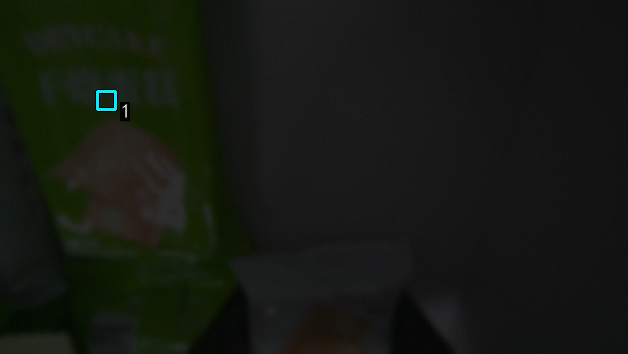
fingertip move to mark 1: Left by 54 mm; up by 67 mm; back by 0 mm
